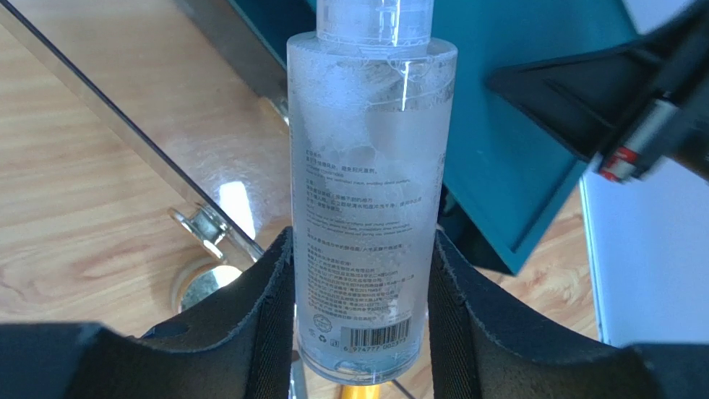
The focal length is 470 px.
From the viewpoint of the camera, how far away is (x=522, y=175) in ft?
1.04

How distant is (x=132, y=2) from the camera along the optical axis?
13.18 inches

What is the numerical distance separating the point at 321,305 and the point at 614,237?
63.3 cm

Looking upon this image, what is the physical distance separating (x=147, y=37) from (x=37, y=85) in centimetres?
7.8

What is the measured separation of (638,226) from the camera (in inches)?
23.97

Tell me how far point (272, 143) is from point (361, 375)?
0.946ft

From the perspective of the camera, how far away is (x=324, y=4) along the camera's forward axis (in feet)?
0.33

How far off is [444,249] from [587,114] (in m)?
0.18

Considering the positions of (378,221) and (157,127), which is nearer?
(378,221)

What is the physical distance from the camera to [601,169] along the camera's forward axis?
0.25 metres

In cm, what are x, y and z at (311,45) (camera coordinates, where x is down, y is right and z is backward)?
(-3.4, -1.0, -10.3)

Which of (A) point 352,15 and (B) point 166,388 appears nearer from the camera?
(B) point 166,388

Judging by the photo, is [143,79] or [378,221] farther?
[143,79]

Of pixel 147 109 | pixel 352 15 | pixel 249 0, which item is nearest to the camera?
pixel 352 15

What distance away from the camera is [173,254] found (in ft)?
1.18

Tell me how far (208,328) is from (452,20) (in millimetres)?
262

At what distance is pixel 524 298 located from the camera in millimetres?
552

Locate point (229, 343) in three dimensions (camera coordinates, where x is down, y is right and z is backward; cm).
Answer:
(1.9, -1.7, -6.4)

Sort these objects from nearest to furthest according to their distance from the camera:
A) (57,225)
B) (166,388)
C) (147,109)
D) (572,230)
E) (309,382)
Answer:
(166,388) → (57,225) → (147,109) → (309,382) → (572,230)

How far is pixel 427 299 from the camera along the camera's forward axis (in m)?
0.14

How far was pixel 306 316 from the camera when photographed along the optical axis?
13.0cm

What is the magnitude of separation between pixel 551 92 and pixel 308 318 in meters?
0.21

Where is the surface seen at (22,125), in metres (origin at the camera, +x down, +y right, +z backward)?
(-0.049, -0.217, -0.309)
